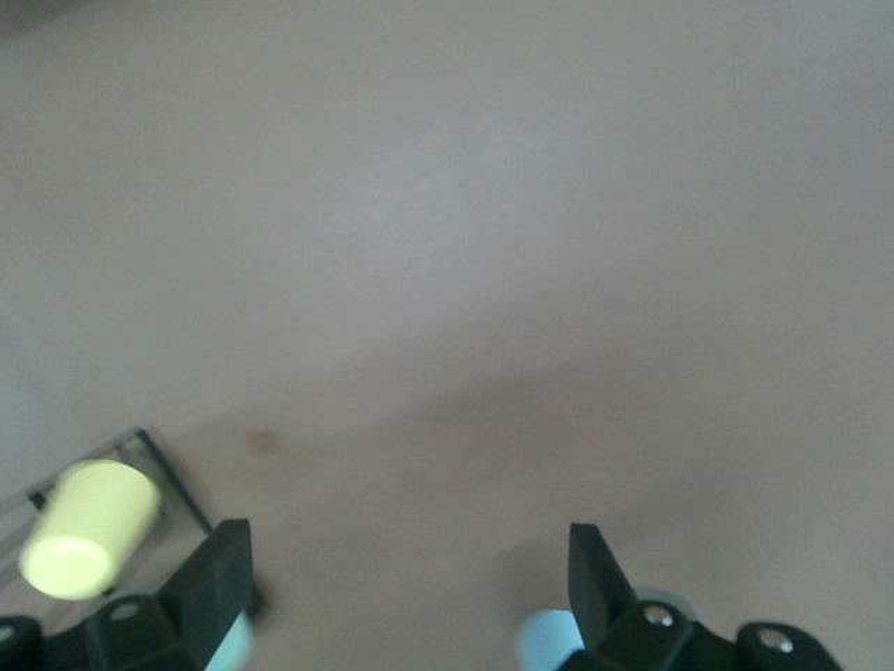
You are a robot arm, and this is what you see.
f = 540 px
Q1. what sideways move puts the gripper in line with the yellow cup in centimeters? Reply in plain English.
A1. The side offset from the fingertips to the yellow cup works out to 26.5cm to the left.

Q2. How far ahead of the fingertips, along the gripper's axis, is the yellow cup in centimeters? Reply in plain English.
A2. Along where the gripper points, the separation between its tips and the yellow cup is 25.5cm.

